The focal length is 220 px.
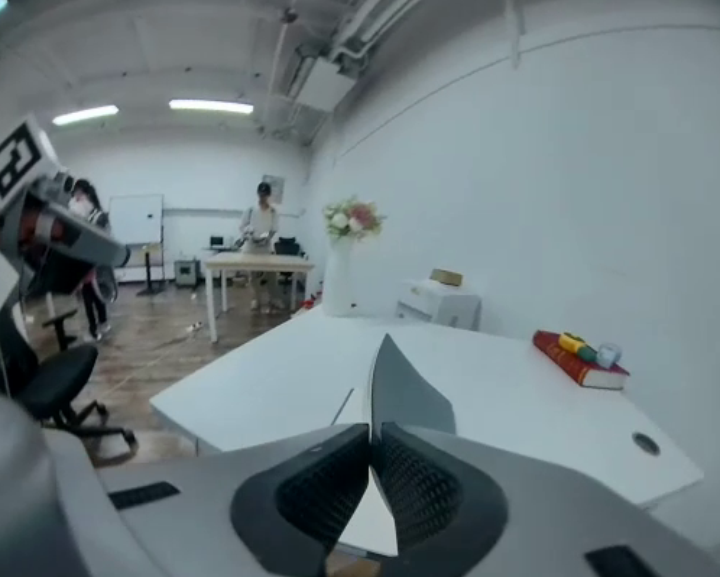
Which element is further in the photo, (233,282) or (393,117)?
(233,282)

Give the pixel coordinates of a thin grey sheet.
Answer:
[401, 386]

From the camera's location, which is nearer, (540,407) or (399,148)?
(540,407)

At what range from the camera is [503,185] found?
2.847 feet

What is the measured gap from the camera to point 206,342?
1.932 m

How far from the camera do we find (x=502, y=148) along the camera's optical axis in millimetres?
862

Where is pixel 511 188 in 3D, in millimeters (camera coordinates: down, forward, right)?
(-474, 836, 670)

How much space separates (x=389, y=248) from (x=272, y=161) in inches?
159.77

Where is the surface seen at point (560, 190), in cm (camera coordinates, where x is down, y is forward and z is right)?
(-41.5, 63.6, 76.6)

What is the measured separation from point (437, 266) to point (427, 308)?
0.445 m

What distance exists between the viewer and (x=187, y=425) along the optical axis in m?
0.209

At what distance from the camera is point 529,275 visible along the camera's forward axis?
2.487ft

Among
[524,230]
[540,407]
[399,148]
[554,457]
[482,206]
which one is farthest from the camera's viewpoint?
[399,148]

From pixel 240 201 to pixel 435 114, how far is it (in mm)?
4206

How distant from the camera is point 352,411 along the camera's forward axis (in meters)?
0.274

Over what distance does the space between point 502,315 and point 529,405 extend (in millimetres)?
668

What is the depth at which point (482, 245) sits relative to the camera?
980 mm

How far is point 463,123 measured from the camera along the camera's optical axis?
1.065 m
